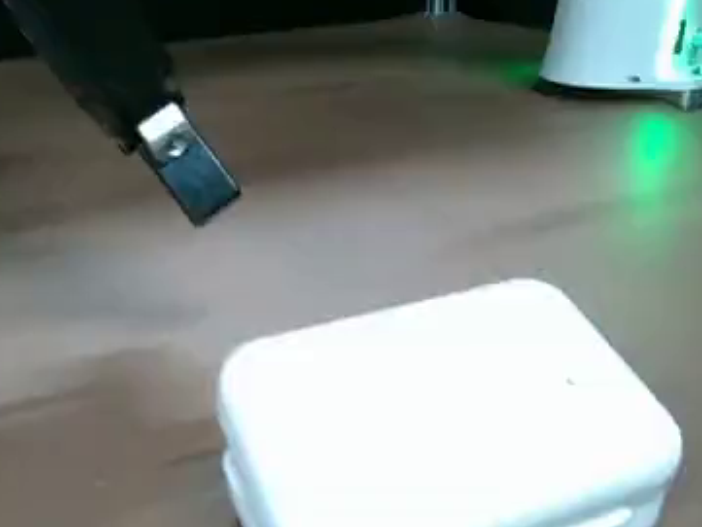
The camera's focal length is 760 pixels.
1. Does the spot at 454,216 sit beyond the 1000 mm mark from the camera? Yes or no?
No
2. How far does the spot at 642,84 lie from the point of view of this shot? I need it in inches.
Around 26.2 in
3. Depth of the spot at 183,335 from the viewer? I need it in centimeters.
Around 32.1 cm
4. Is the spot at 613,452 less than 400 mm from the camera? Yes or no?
Yes
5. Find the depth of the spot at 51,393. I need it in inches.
Around 11.1 in
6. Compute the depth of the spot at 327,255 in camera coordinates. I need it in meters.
Around 0.397 m
